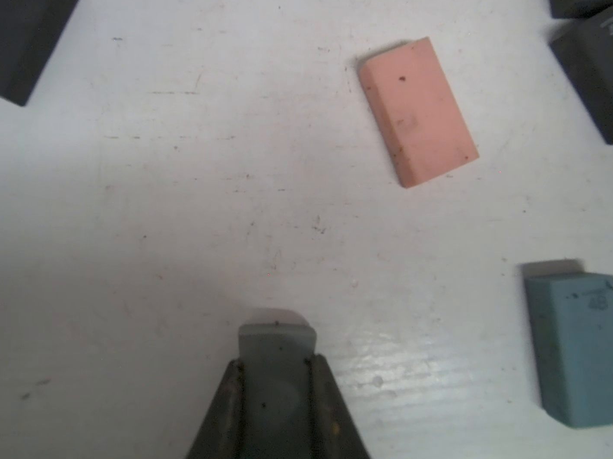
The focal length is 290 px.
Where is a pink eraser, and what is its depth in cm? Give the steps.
Pixel: (420, 110)
Edge pixels: (390, 48), (441, 174)
Span in pixels = sqrt((441 - 390)^2 + (174 - 48)^2) = 136 px
Actual span: about 4.3 cm
Depth = focal length * actual span / span in pixels = 290 * 4.3 / 136 = 9.2 cm
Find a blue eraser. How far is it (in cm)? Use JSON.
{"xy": [582, 348], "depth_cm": 9.5}
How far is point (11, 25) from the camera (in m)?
0.095
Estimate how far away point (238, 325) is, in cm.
9.9
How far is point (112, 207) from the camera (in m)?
0.100
